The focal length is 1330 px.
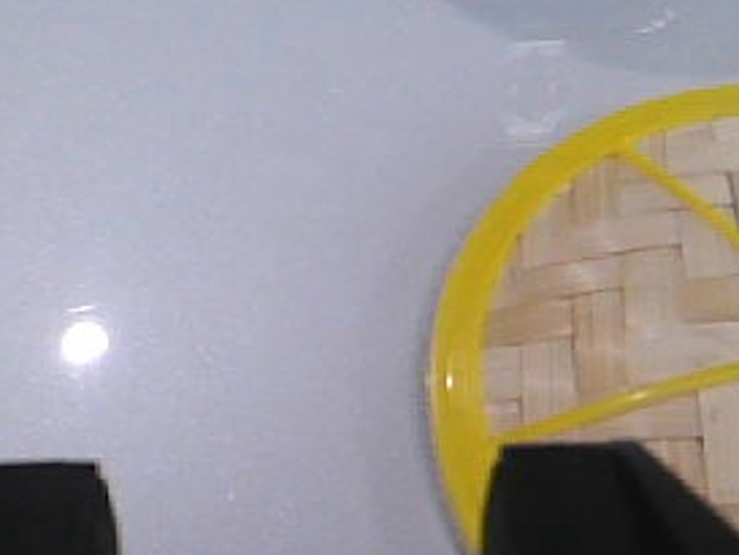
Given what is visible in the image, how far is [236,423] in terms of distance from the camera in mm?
407

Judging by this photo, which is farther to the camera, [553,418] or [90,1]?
[90,1]

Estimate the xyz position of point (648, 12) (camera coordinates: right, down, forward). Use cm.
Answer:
(10.2, -9.8, 49.6)

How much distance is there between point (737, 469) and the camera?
14.20 inches

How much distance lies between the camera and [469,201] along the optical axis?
45.1cm

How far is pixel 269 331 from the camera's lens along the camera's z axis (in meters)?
0.425

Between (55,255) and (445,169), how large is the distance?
0.136 metres

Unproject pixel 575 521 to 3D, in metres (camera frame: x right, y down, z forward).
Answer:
(0.015, 0.018, 0.104)

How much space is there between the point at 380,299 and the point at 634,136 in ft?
0.320

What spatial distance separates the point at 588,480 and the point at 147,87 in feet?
1.291

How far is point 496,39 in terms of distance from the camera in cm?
49.0

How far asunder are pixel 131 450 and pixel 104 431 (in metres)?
0.011

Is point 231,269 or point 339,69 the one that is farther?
point 339,69

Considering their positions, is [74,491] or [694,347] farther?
[694,347]

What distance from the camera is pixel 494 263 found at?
0.413 meters

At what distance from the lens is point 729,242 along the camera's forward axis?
39.9 centimetres

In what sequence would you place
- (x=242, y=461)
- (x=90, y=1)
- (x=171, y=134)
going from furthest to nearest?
(x=90, y=1) → (x=171, y=134) → (x=242, y=461)

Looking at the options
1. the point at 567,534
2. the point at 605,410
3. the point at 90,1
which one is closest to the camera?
the point at 567,534

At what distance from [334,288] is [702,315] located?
0.379ft

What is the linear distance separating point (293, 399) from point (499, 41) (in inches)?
6.40

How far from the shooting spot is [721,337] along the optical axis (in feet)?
1.245

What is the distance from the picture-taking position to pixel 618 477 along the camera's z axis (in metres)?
0.109

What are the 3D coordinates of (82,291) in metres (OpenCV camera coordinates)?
(-0.094, 0.005, 0.433)
